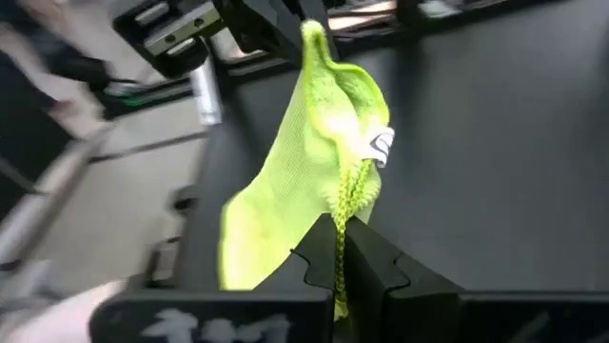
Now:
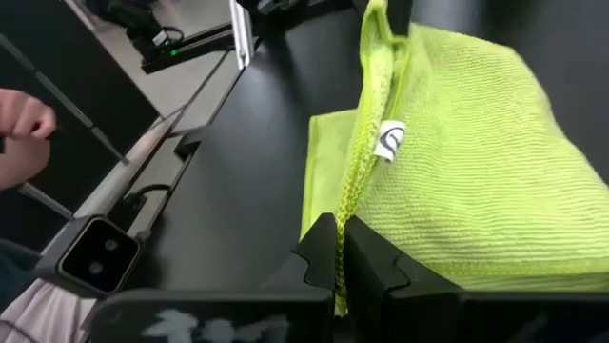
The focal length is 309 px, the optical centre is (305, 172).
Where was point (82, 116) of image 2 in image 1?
out of view
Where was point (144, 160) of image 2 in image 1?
[62, 190]
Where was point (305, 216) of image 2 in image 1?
hidden
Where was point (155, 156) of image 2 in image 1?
[81, 187]
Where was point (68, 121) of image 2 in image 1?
out of view
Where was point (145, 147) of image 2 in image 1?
[65, 176]
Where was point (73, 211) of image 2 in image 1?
out of view
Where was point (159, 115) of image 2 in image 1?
[75, 138]
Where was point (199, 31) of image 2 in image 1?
[154, 82]
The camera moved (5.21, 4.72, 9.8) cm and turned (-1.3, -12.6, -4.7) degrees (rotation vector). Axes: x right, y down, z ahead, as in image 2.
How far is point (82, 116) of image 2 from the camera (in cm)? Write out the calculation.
Same point in image 1: out of view, so can't triangulate
Estimated depth: about 207.7 cm
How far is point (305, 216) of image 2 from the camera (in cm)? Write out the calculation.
Same point in image 1: hidden, so can't triangulate
Estimated depth: about 19.8 cm
